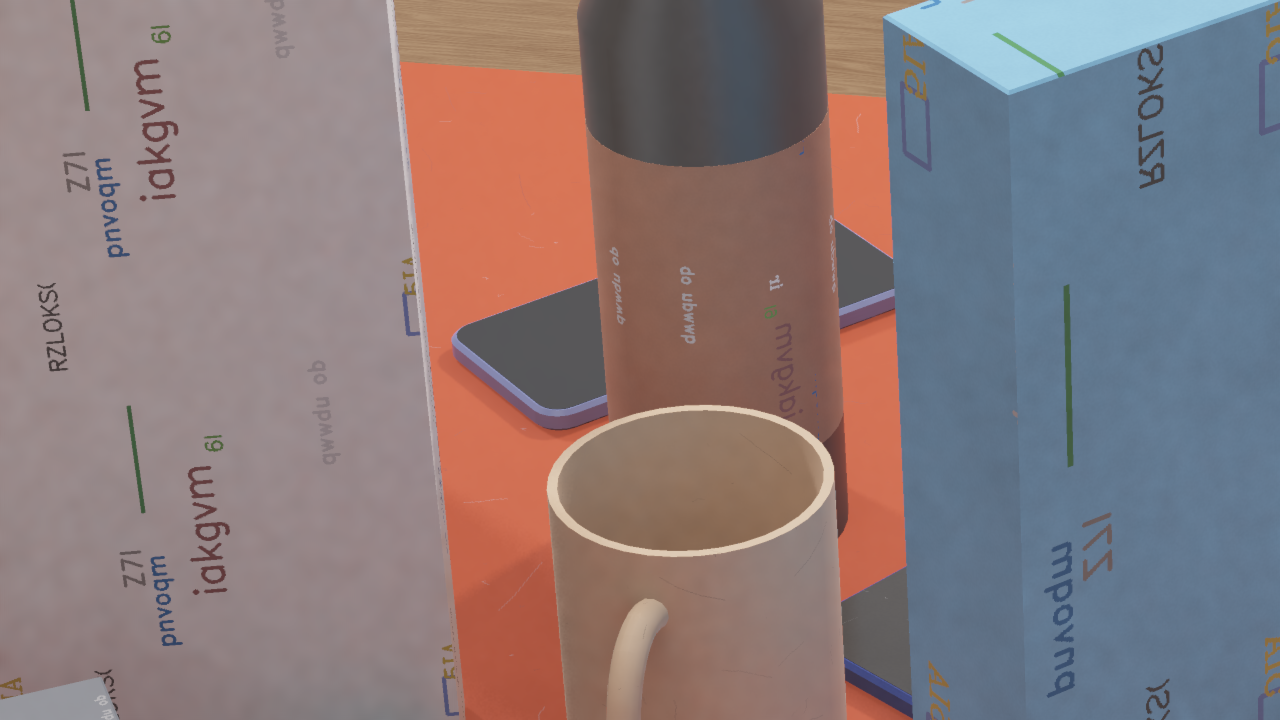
Q1. What's the z-distance of pixel (1249, 211) from the camera?
A. 2.2 feet
B. 1.3 feet
C. 3.9 feet
D. 6.8 feet
A1. C.

Q2. i need the depth for pixel (305, 457)
A. 7.4 feet
B. 1.6 feet
C. 4.4 feet
D. 2.6 feet
A2. C.

Q3. Report the depth value at pixel (697, 191).
A. 4.7 feet
B. 7.4 feet
A3. A.

Q4. If I'm looking through this camera, how far away is pixel (351, 444)?
A. 7.1 feet
B. 4.4 feet
A4. B.

